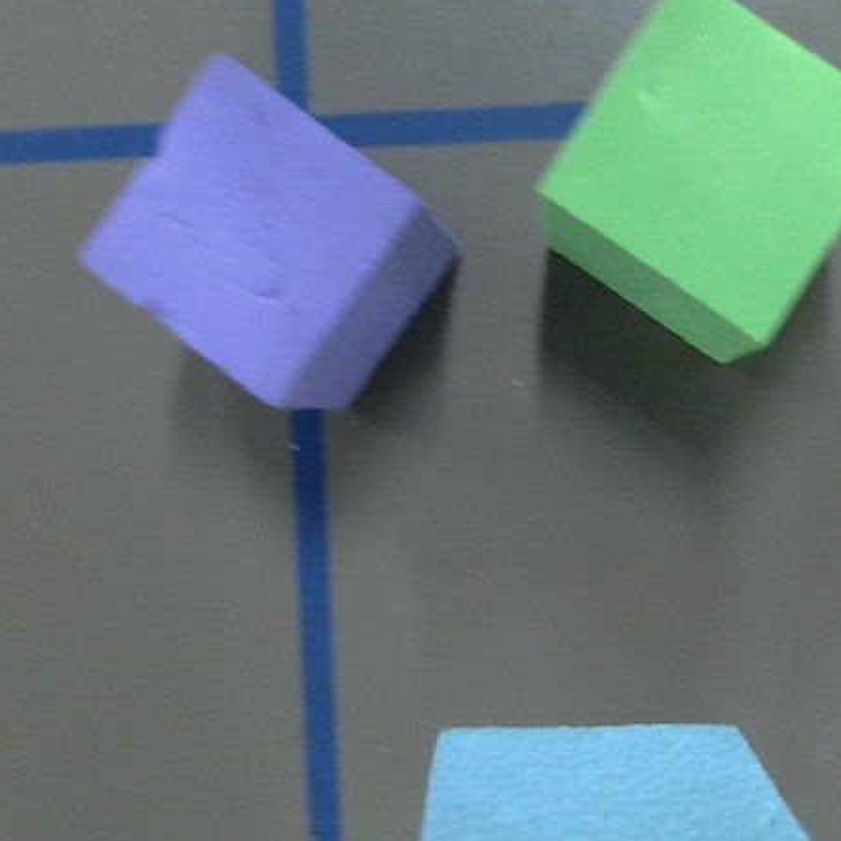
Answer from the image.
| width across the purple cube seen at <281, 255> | 2.9 in |
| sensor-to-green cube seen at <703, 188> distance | 7.7 in |
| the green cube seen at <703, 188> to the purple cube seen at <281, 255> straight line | 3.8 in |
